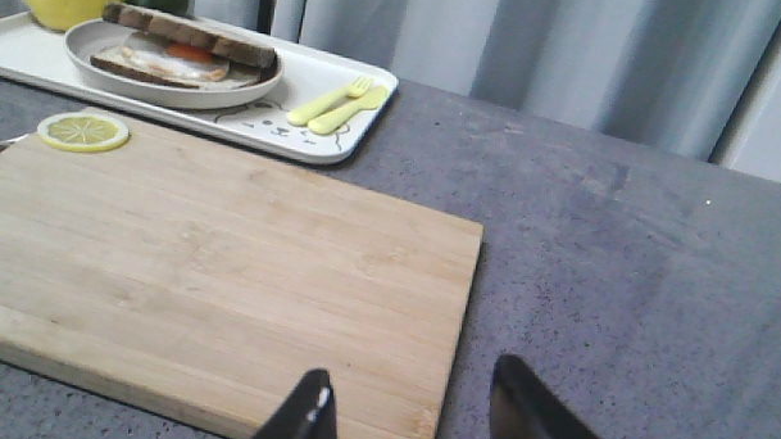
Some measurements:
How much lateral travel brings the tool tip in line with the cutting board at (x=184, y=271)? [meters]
Left by 0.131 meters.
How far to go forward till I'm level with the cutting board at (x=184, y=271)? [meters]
About 0.232 meters.
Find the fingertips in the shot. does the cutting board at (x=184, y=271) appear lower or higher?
Higher.
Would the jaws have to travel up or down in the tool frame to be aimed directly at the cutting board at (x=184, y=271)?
Down.
